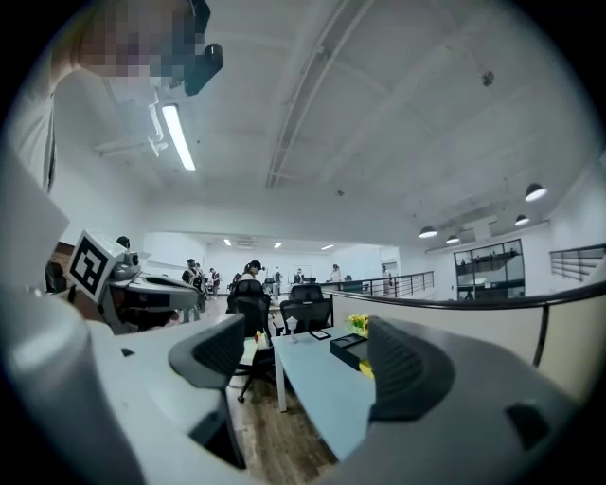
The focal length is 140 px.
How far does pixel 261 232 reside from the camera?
317.8 cm

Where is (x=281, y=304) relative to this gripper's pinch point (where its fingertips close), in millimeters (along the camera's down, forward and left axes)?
(528, 1198, 206)

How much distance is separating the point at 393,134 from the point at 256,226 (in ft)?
11.132

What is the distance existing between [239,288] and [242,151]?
240.8 cm

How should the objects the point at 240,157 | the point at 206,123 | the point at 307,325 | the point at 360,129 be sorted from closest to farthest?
the point at 307,325, the point at 206,123, the point at 360,129, the point at 240,157

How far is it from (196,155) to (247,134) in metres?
1.172

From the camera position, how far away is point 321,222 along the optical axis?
12.158ft

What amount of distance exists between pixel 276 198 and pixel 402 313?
10.938 ft

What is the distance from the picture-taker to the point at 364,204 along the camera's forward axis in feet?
13.920

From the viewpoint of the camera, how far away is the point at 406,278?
199.59 inches

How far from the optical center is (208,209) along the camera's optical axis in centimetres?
284.3

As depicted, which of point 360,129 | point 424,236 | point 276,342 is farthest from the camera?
point 424,236

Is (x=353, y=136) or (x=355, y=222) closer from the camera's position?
(x=353, y=136)

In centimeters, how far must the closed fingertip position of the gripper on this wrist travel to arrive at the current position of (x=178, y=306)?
18.1

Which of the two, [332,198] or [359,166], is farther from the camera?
[332,198]

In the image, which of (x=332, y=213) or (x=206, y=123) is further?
(x=332, y=213)

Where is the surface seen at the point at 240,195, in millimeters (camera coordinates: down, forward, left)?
(-1148, 3131, 1512)

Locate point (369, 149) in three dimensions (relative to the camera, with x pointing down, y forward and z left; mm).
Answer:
(-1897, 2408, -1315)

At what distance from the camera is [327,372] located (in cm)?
56.6

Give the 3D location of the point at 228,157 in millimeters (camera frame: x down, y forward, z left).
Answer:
(-1701, 2380, 1481)

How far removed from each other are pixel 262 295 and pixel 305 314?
59.3 cm

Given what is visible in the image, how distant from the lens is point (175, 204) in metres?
2.580

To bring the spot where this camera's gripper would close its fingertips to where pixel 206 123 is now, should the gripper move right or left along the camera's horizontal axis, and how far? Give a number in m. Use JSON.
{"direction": "left", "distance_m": 1.505}

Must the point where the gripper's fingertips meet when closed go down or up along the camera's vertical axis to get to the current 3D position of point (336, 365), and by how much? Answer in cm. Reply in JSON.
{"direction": "down", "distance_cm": 60.0}

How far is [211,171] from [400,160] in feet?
13.781

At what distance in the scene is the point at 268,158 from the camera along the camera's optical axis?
2.439 m

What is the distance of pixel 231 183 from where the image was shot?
3.101 meters
